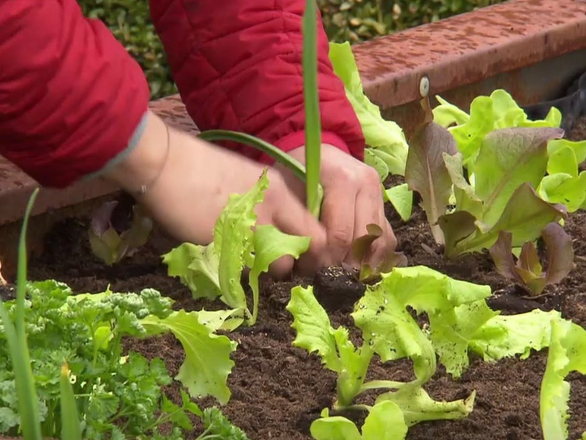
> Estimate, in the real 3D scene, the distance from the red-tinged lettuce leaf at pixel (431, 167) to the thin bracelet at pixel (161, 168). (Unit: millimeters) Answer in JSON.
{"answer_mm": 238}
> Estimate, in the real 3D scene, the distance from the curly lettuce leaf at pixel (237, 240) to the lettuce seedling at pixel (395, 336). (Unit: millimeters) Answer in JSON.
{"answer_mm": 200}
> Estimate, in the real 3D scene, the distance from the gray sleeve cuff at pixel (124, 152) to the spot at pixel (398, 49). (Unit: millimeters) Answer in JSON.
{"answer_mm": 555}
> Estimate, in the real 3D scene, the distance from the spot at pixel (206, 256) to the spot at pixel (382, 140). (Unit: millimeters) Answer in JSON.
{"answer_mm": 318}
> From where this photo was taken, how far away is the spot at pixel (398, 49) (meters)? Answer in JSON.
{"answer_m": 1.943}
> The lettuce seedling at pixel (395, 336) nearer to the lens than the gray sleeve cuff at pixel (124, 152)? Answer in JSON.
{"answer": true}
